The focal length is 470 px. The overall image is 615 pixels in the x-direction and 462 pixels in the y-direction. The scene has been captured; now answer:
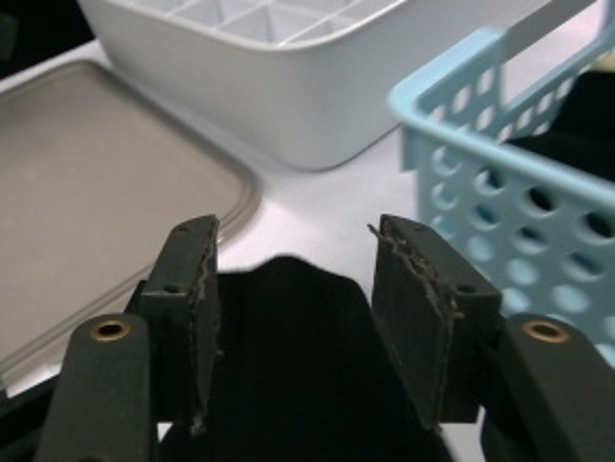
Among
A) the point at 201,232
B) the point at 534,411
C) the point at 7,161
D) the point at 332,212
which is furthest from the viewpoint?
the point at 7,161

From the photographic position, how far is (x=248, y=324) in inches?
7.38

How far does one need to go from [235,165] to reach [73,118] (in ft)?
0.566

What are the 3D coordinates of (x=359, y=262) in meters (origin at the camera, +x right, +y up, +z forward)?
(0.023, -0.014, 0.215)

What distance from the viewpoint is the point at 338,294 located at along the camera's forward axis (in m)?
0.194

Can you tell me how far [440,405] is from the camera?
0.257ft

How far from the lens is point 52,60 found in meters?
0.456

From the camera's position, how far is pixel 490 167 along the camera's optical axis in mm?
138

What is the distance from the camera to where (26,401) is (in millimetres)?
61

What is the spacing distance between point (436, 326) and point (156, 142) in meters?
0.274

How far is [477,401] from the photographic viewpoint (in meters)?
0.078

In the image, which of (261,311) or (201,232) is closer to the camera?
(201,232)

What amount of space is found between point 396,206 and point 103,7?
26.1 cm

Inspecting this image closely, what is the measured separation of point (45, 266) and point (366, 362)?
177 mm

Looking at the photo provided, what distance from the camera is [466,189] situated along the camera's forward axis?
0.150m

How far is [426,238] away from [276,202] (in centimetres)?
16.4

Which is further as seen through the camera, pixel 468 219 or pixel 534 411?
pixel 468 219

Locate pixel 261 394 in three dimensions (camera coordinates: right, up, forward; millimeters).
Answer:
(-17, -60, 169)

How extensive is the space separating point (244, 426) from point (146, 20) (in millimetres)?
247

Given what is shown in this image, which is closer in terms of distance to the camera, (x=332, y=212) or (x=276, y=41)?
(x=332, y=212)

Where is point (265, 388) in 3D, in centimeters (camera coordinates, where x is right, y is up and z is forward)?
(-1.6, -5.8, 17.0)

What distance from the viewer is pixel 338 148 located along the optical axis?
0.832 feet

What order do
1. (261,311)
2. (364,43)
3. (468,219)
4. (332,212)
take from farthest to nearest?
(332,212)
(364,43)
(261,311)
(468,219)
